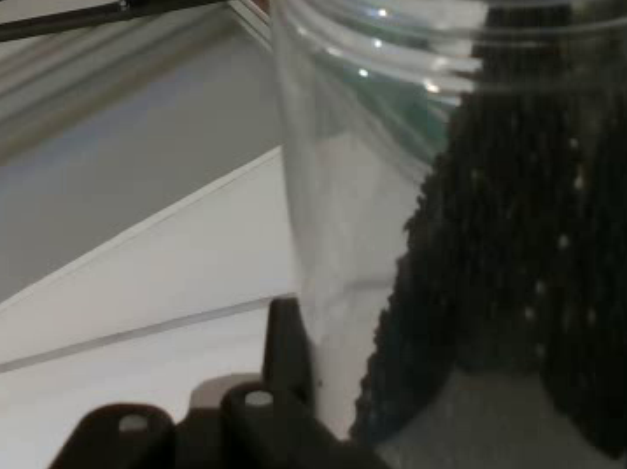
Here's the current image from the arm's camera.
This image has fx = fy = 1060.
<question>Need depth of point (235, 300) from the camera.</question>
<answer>I'd say 34.6 in.</answer>
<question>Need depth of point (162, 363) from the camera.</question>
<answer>I'd say 33.6 in.</answer>
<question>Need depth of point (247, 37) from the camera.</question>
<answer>I'd say 47.0 in.</answer>
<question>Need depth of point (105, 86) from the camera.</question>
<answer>I'd say 46.8 in.</answer>
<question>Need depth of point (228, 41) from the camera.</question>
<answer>I'd say 47.5 in.</answer>
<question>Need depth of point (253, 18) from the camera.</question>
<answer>I'd say 44.5 in.</answer>
